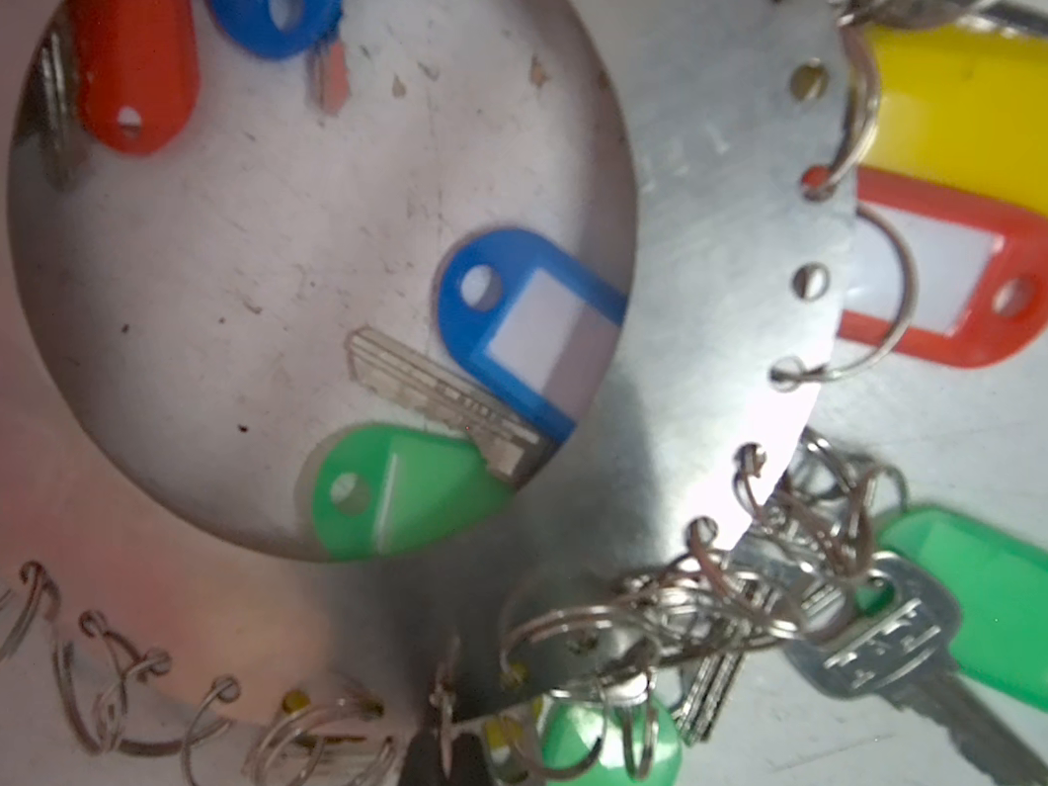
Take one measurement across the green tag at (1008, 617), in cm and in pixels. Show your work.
Real span ≈ 2.2 cm
Endpoints: (980, 681), (1039, 549)
Apparent span = √((1039 − 980)² + (681 − 549)²) = 145 px
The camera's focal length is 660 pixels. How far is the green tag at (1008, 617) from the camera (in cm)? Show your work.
Distance = focal length × real span / apparent span = 660 × 2.2 / 145 = 10.0 cm
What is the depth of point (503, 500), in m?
0.104
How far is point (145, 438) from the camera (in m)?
0.108
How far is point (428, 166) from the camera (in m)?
0.098
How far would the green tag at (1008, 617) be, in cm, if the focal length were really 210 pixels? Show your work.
Distance = focal length × real span / apparent span = 210 × 2.2 / 145 = 3.2 cm
